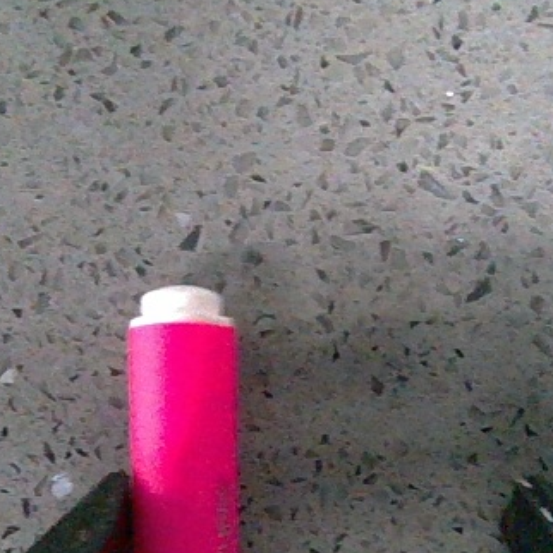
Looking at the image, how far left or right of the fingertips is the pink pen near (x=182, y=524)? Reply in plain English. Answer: It's 0.017m to the left.
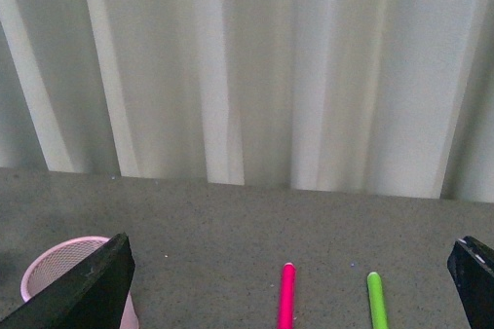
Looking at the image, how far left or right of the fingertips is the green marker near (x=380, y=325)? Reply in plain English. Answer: It's 0.122m to the right.
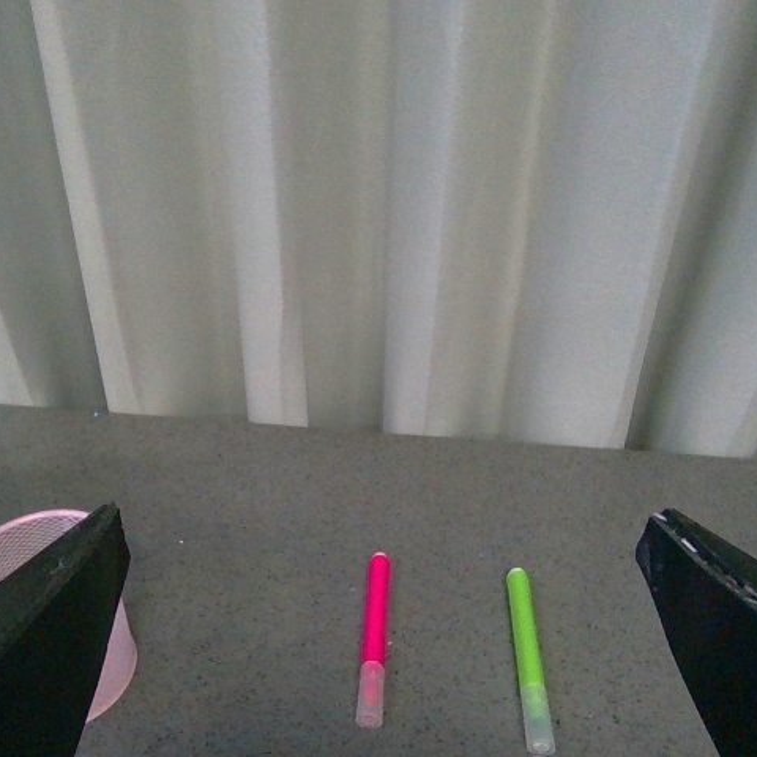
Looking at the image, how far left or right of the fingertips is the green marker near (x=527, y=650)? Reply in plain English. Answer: It's 0.122m to the right.
